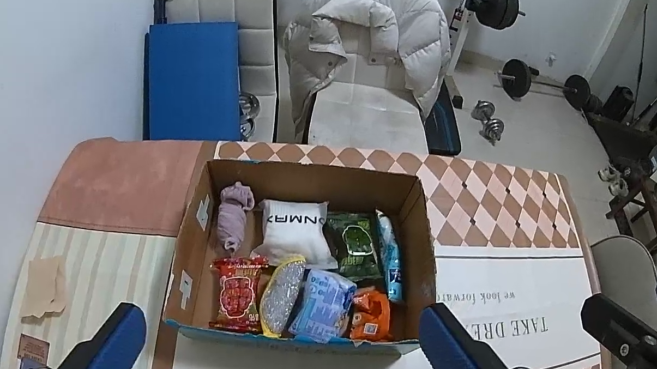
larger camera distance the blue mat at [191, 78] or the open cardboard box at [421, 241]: blue mat
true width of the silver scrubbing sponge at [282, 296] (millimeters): 46
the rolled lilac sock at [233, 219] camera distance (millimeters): 512
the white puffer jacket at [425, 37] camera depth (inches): 39.3
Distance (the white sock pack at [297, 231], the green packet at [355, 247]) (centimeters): 8.9
